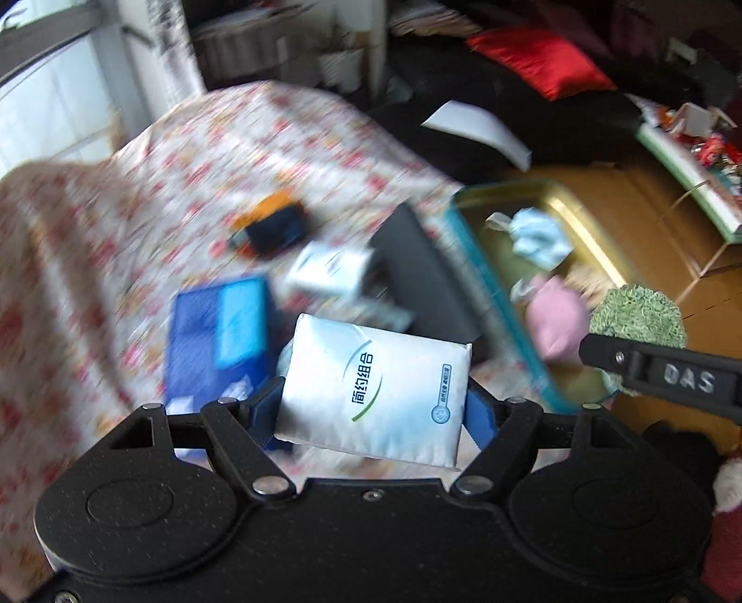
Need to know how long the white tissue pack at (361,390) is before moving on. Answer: 6.1 centimetres
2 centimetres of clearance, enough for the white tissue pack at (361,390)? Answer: no
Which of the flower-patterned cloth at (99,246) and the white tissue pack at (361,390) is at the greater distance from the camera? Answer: the flower-patterned cloth
